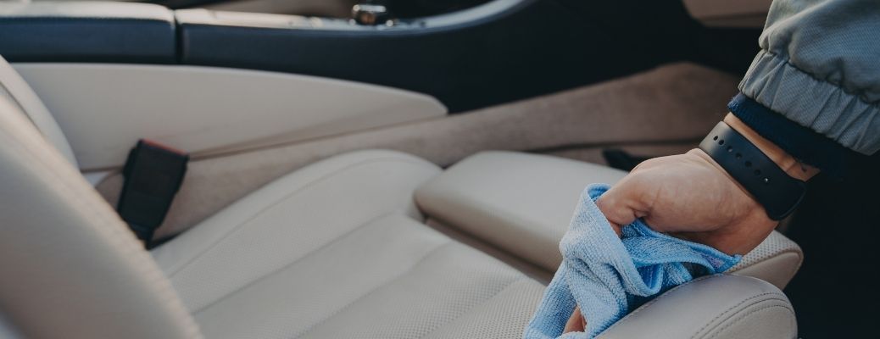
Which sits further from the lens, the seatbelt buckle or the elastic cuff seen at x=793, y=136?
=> Of the elastic cuff seen at x=793, y=136 and the seatbelt buckle, the one with the larger depth is the seatbelt buckle.
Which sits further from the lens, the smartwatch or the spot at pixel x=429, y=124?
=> Of the spot at pixel x=429, y=124 and the smartwatch, the one with the larger depth is the spot at pixel x=429, y=124.
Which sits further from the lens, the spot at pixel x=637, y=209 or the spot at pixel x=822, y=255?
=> Of the spot at pixel x=822, y=255 and the spot at pixel x=637, y=209, the one with the larger depth is the spot at pixel x=822, y=255.
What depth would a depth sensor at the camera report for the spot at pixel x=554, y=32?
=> The spot at pixel x=554, y=32 sits 1259 mm from the camera.
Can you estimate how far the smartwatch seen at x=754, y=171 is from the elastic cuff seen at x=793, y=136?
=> distance from the elastic cuff seen at x=793, y=136 to the smartwatch seen at x=754, y=171 is roughly 34 mm
